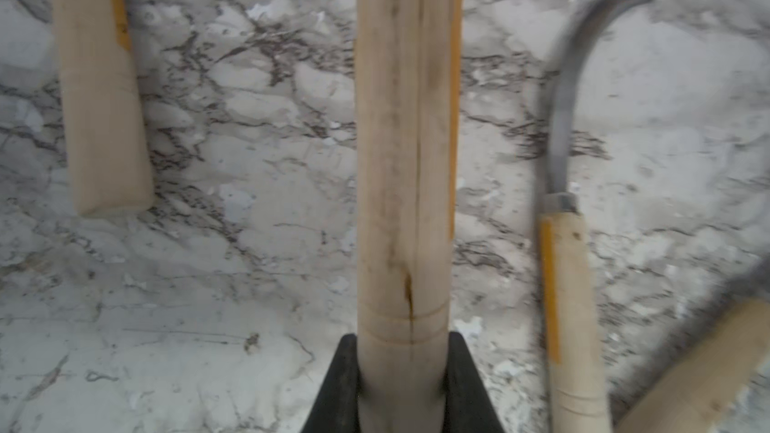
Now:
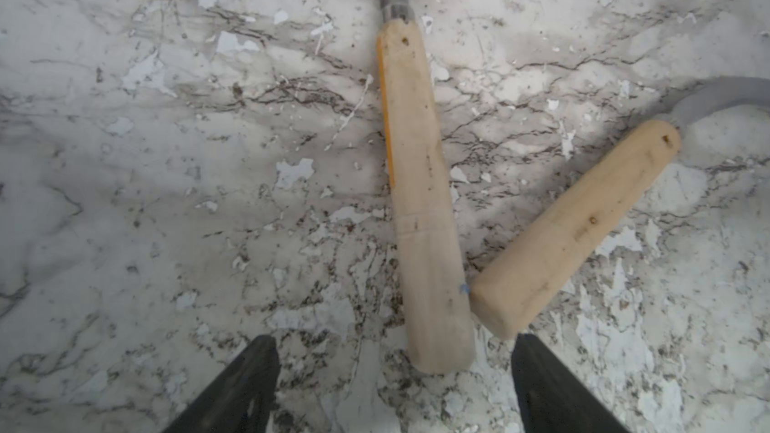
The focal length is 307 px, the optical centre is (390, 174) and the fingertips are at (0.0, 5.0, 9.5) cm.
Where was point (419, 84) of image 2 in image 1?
[587, 277]
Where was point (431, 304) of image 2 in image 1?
out of view
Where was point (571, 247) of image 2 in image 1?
[698, 430]
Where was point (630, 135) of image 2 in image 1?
[739, 314]
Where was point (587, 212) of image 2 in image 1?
[710, 396]
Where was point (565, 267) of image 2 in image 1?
out of view
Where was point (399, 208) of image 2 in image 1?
[564, 384]
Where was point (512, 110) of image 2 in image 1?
[638, 274]
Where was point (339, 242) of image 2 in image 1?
[499, 392]
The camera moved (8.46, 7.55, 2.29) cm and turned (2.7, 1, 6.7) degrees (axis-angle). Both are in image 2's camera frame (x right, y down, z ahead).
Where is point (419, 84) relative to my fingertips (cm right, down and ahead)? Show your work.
In image 1: (587, 277)
Lens distortion: small
With the camera's turn undone = (587, 277) rotated by (-2.7, -1, -6.7) degrees = (594, 268)
Disparity in y = 268 - 84 = 184 px
Pixels from centre = 268 - 174 = 94 px
Depth = (focal length · move down - pixels from centre · move ahead) / disparity = (307 · 7.55 - 94 · 2.29) / 184 = (2317.85 - 215.26) / 184 = 2102.59 / 184 = 11.4 cm
Right of the camera ≈ 1.1 cm
Down from the camera ≈ -3.1 cm
Offset = (right, down, depth) - fingertips = (1.1, -3.1, 11.4) - (0.0, 5.0, 9.5) = (1.1, -8.1, 1.9) cm
Between the fingers? no
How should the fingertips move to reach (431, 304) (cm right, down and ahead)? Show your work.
In image 1: out of view, so can't triangulate
Depth ≈ 10.6 cm
Right of the camera ≈ 1.4 cm
Down from the camera ≈ 4.2 cm
Offset = (right, down, depth) - fingertips = (1.4, 4.2, 10.6) - (0.0, 5.0, 9.5) = (1.4, -0.8, 1.1) cm
Between the fingers? maybe
